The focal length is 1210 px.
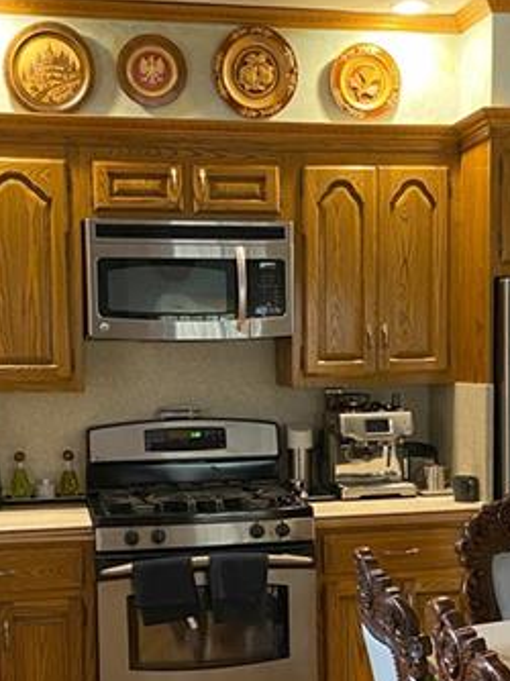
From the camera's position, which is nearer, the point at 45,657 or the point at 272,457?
the point at 45,657

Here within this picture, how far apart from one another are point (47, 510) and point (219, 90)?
1.74 metres

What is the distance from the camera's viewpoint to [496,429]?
456 cm

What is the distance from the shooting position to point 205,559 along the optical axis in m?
4.28

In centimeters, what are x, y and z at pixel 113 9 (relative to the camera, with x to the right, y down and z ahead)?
(-53, -123, 470)

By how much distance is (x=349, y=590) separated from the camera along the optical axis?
14.7 feet

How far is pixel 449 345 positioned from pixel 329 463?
68cm

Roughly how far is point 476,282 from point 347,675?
62.5 inches

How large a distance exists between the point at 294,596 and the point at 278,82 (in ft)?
6.52

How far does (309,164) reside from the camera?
482 centimetres

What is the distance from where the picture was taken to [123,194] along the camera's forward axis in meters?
4.65

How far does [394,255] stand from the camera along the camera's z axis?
16.0ft

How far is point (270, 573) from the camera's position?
4.32 m

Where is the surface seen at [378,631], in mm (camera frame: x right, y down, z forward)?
(250, 588, 2404)

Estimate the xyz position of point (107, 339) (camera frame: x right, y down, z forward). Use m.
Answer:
(-0.56, 0.00, 4.60)

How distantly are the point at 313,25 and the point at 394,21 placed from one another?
0.32m

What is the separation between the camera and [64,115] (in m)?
4.62

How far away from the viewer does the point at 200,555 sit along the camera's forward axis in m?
4.30

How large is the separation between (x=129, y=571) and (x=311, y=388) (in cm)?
120
